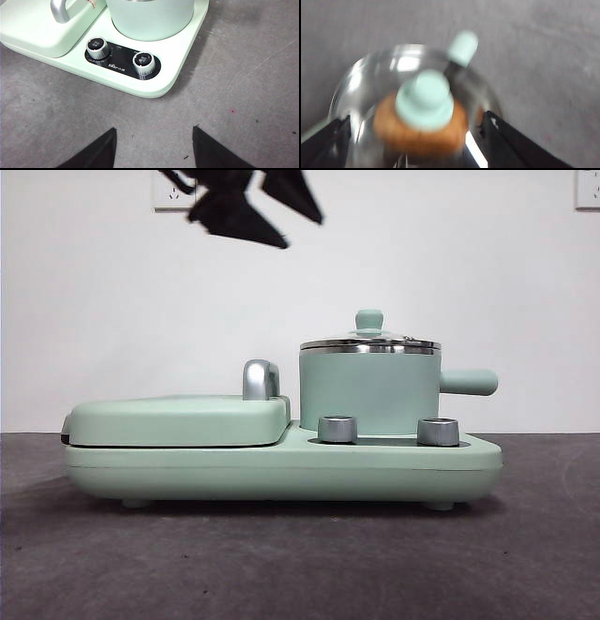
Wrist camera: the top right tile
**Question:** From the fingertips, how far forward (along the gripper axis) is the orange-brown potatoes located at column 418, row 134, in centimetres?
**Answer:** 10.7

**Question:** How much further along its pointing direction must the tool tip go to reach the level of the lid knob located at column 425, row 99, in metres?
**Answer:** 0.098

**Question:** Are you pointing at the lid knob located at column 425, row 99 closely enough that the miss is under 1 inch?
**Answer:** nope

